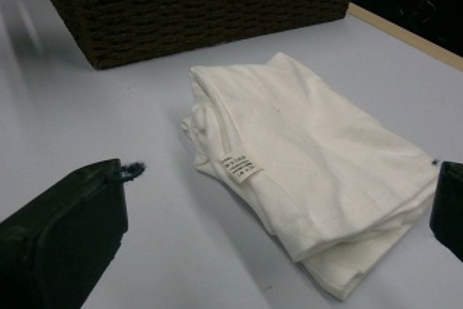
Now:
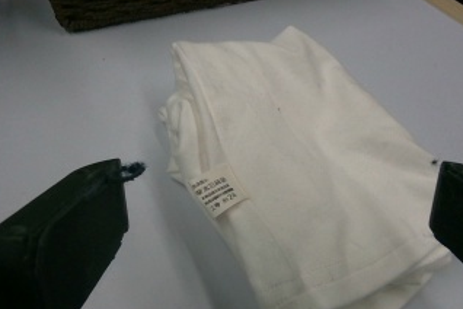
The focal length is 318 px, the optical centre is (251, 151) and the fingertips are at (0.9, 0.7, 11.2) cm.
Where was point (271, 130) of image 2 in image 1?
[274, 124]
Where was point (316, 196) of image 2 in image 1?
[314, 165]
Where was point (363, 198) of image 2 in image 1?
[350, 169]
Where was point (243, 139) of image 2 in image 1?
[254, 130]
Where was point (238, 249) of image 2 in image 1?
[260, 203]
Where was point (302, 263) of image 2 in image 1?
[309, 208]
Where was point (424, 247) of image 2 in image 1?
[400, 199]
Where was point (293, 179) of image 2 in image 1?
[295, 155]
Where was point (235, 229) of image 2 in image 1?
[255, 190]
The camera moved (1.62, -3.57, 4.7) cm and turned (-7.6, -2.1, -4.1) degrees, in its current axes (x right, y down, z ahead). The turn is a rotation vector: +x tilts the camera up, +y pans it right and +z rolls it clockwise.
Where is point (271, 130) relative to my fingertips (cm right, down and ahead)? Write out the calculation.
In image 1: (274, 124)
Lens distortion: small
Without the rotation = (274, 124) rotated by (7.6, 2.1, 4.1) degrees = (290, 83)
Parallax in y = 83 - 130 = -47 px
Pixels from centre = 83 - 151 = -68 px
Depth = (focal length * move down - pixels from centre * move ahead) / parallax = (318 * (-3.57) - (-68) * 4.7) / (-47) = (-1135.26 - (-319.6)) / (-47) = -815.66 / (-47) = 17.4 cm
Right of the camera = (x - centre x) * depth / focal length = (271 - 251) * 17.4 / 318 = 1.1 cm
Down from the camera = (y - centre y) * depth / focal length = (130 - 151) * 17.4 / 318 = -1.1 cm
From the fingertips = (right, down, depth) - fingertips = (1.1, -1.1, 17.4) - (0.9, 0.7, 11.2) = (0.2, -1.8, 6.2) cm
Is that point where the fingertips would close? no
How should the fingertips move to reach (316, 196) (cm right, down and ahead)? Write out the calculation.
In image 1: (314, 165)
Lens distortion: small
Without the rotation = (314, 165) rotated by (7.6, 2.1, 4.1) degrees = (327, 128)
Parallax in y = 128 - 196 = -68 px
Pixels from centre = 128 - 151 = -23 px
Depth = (focal length * move down - pixels from centre * move ahead) / parallax = (318 * (-3.57) - (-23) * 4.7) / (-68) = (-1135.26 - (-108.1)) / (-68) = -1027.16 / (-68) = 15.1 cm
Right of the camera = (x - centre x) * depth / focal length = (316 - 251) * 15.1 / 318 = 3.1 cm
Down from the camera = (y - centre y) * depth / focal length = (196 - 151) * 15.1 / 318 = 2.1 cm
From the fingertips = (right, down, depth) - fingertips = (3.1, 2.1, 15.1) - (0.9, 0.7, 11.2) = (2.2, 1.4, 3.9) cm
Is that point where the fingertips would close? no
